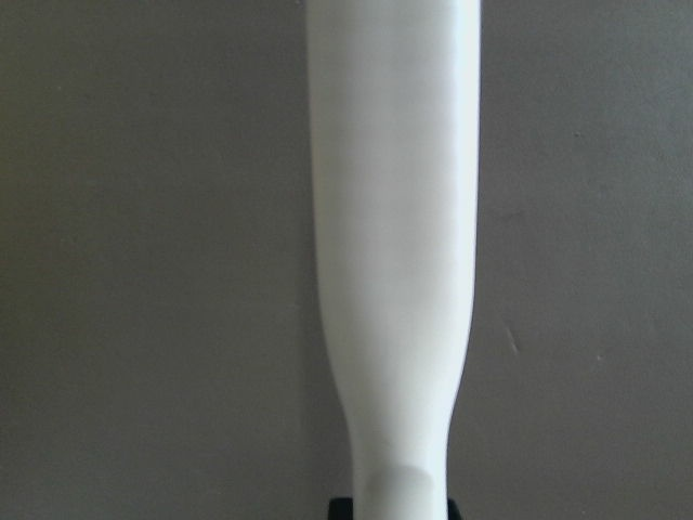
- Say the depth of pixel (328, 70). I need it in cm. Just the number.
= 11.1
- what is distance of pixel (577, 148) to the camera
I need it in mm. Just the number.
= 257
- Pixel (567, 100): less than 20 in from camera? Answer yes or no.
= yes
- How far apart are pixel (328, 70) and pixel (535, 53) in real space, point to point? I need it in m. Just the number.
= 0.183
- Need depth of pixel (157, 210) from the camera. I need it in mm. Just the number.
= 282
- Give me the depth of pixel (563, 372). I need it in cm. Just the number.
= 27.3
